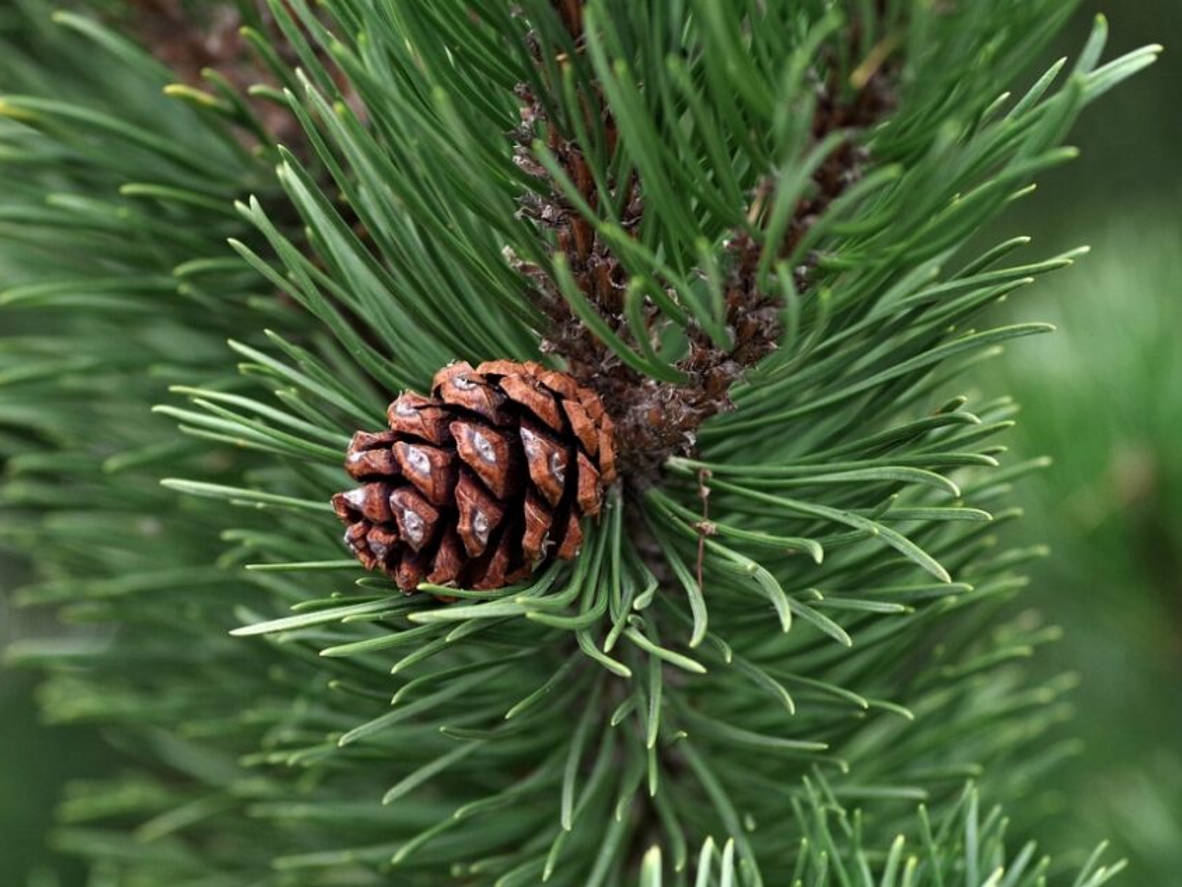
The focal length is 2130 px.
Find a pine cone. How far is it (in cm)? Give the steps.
Location: (478, 477)
Endpoints: (346, 537), (607, 416)
Apparent size = sqrt((607 - 346)^2 + (537 - 416)^2) = 288 px
Physical size: about 4.0 cm
Depth = focal length * physical size / apparent size = 2130 * 4.0 / 288 = 29.6 cm
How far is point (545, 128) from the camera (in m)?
0.30
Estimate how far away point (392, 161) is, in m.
0.31
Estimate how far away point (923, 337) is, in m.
0.30
